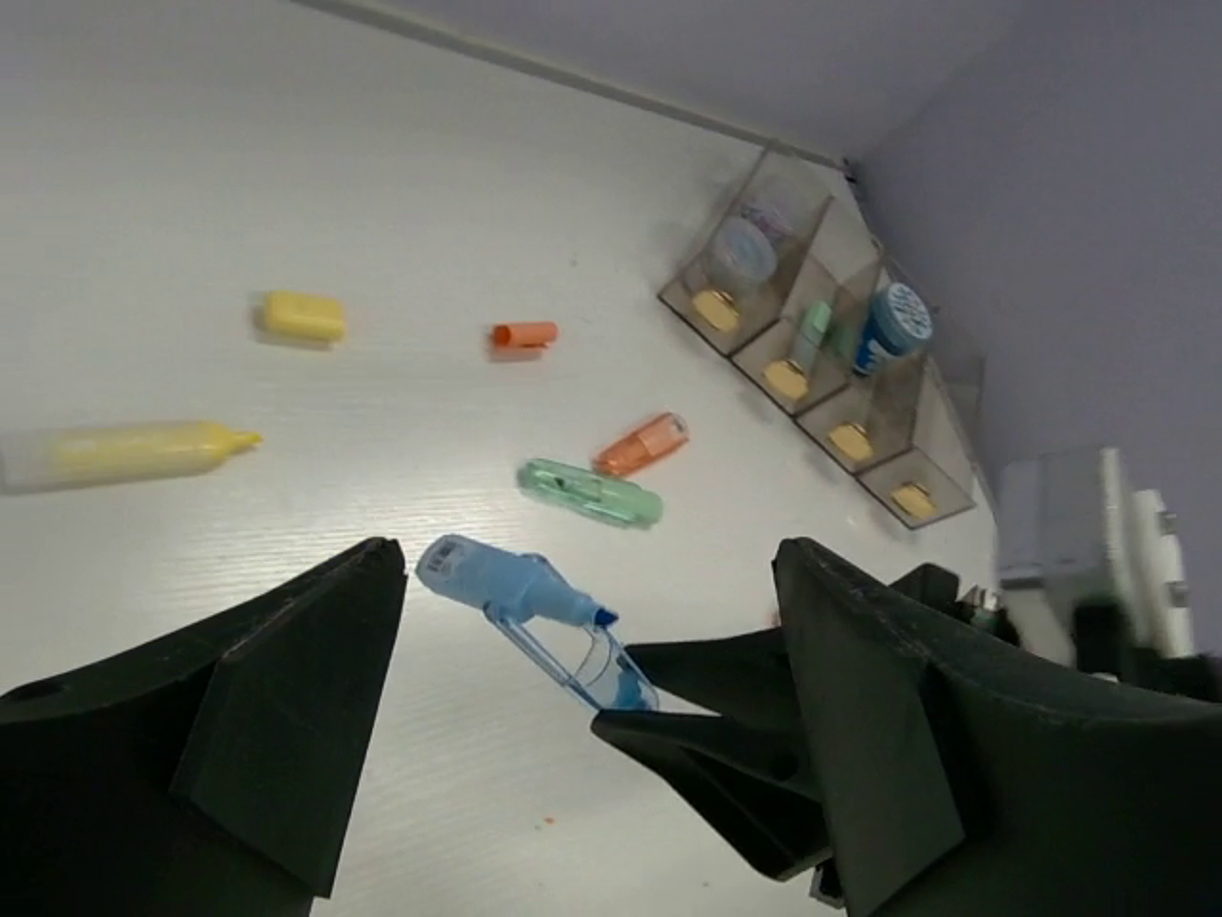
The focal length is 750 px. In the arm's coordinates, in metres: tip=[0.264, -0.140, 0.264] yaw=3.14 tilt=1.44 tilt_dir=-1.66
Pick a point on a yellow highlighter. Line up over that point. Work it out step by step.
Yellow highlighter: pixel (44, 459)
Where the gripper would land: (294, 744)
Gap right in the image ≈ -0.126 m
Gap up in the image ≈ 0.102 m
Image right, in the arm's axes = (cos(yaw), sin(yaw)) = (cos(3.14), sin(3.14)) = (-1.000, 0.002)
Image up, in the arm's axes = (-sin(yaw), cos(yaw)) = (-0.002, -1.000)
Move = gap right × image right + gap up × image up = -0.126 × (-1.000, 0.002) + 0.102 × (-0.002, -1.000) = (0.126, -0.102) m
Target = tip + move = (0.264, -0.140) + (0.126, -0.102) = (0.390, -0.242) m
Distance to move = √(0.126² + (-0.102)²) = 0.162 m
Already lined up (within 0.02 m)? 0.162 ≥ 0.02, so no
